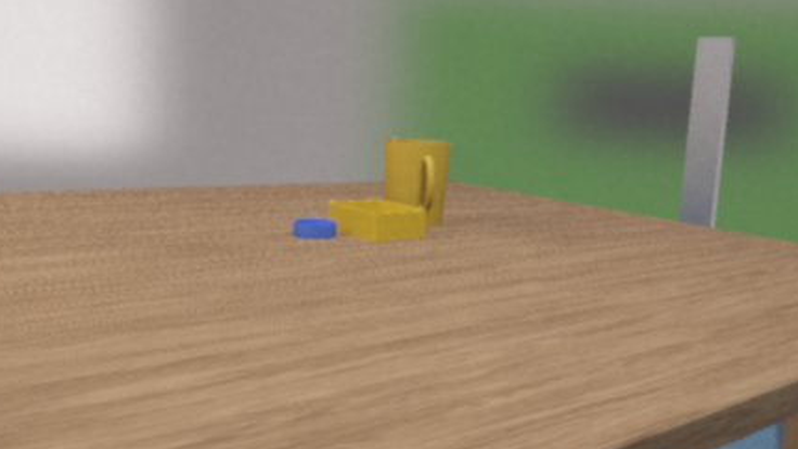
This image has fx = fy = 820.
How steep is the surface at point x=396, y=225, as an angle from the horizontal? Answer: Approx. 90°.
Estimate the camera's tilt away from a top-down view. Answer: Approx. 81°.
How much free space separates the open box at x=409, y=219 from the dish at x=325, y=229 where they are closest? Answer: Approx. 1.7 centimetres.
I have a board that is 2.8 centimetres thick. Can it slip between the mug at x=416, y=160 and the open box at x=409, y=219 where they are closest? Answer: No.
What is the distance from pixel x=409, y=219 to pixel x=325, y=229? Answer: Approx. 10.7 centimetres.
